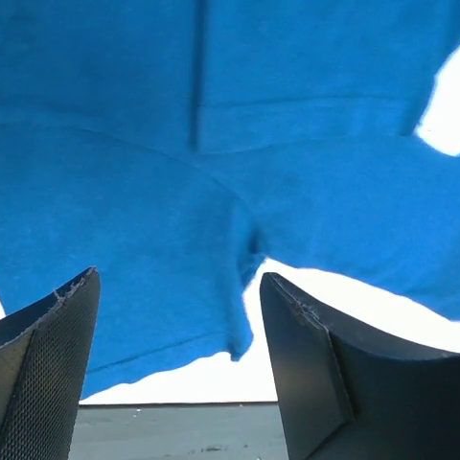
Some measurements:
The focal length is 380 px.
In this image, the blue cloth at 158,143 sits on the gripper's left.
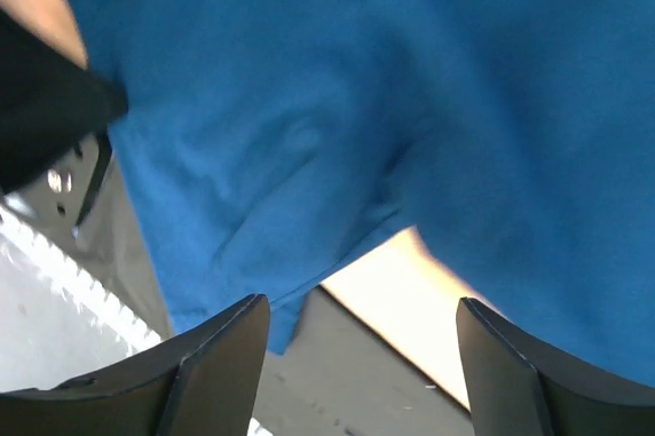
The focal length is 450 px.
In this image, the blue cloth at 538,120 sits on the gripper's right.
